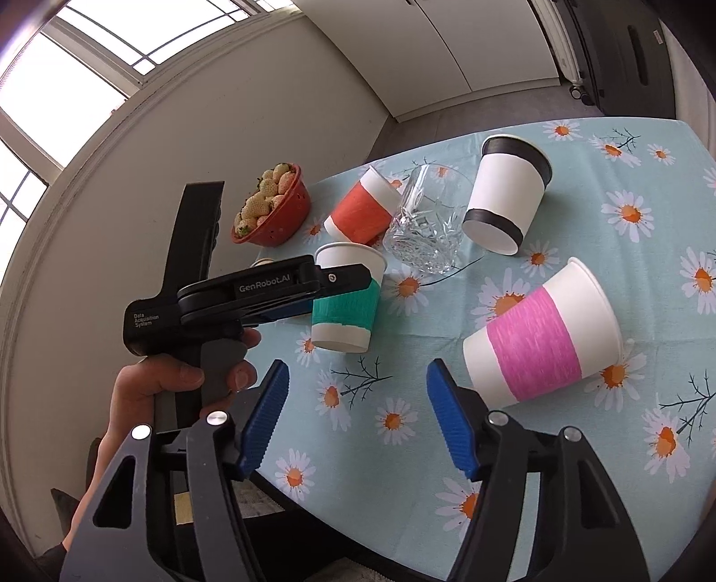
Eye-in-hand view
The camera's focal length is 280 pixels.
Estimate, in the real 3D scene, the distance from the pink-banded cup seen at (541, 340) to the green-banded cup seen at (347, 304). 160 millimeters
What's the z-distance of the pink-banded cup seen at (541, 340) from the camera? 121 millimeters
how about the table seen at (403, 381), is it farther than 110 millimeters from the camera yes
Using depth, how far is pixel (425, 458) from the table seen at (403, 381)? 71 millimeters
